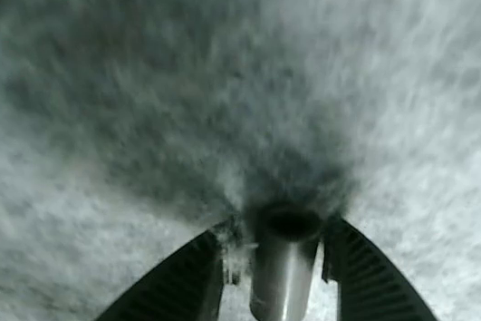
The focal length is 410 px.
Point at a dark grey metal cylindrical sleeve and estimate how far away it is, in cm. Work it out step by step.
Position in the image: (287, 231)
Endpoints: (255, 261), (313, 272)
Apparent size = sqrt((313 - 255)**2 + (272 - 261)**2) = 59 px
True size ~ 1.6 cm
Distance from the camera = focal length * true size / apparent size = 410 * 1.6 / 59 = 11.1 cm
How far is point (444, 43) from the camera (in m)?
0.09
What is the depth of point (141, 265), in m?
0.13
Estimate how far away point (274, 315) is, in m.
0.12
